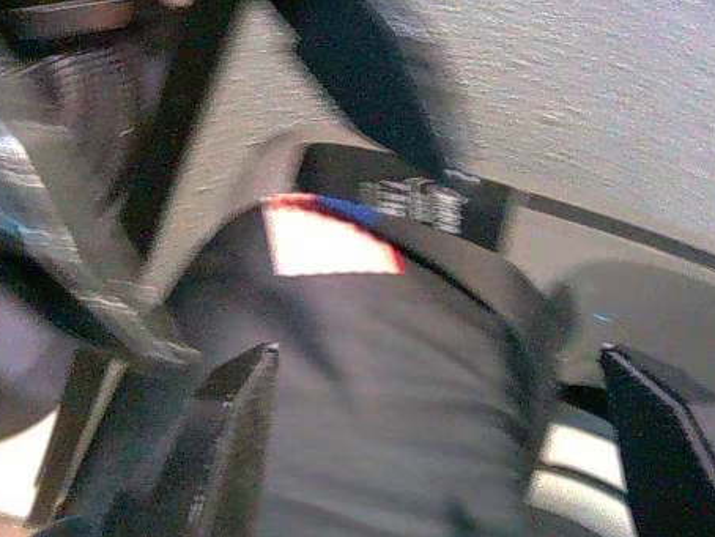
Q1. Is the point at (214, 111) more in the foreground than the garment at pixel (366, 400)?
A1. no

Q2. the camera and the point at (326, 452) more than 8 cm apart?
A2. yes

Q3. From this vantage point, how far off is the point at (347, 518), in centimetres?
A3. 14.7 cm

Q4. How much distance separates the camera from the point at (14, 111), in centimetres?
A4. 7.9 cm

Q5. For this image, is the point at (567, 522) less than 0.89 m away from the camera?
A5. yes

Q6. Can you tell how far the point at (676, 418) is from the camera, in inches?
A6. 3.3 in

